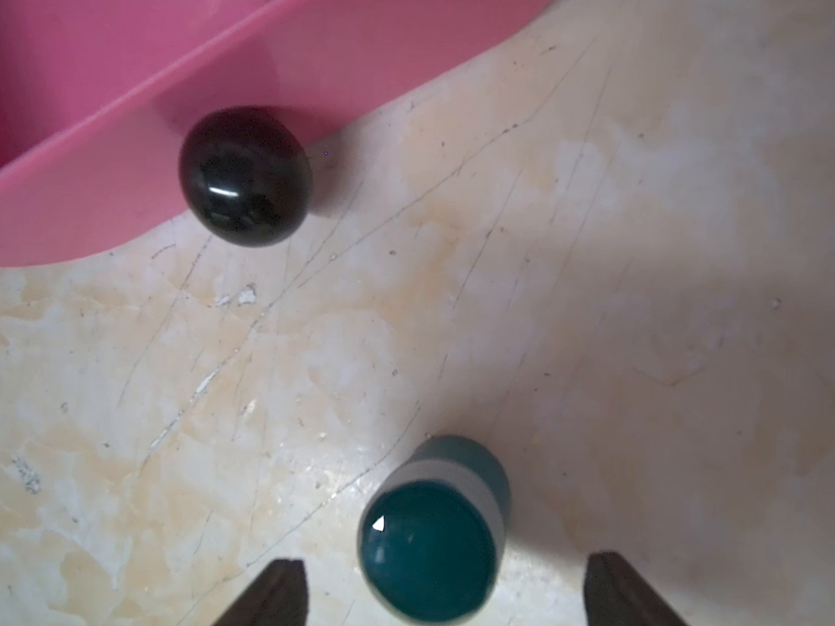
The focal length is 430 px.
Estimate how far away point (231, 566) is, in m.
0.150
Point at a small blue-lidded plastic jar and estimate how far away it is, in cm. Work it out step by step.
Position in the image: (433, 525)
Opposite edges: (366, 508), (503, 548)
Span in the image = √((503 - 366)² + (548 - 508)²) = 143 px
Real span ≈ 3.2 cm
Depth = focal length · real span / span in the image = 430 · 3.2 / 143 = 9.6 cm
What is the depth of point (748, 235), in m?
0.110
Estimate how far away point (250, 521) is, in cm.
14.7
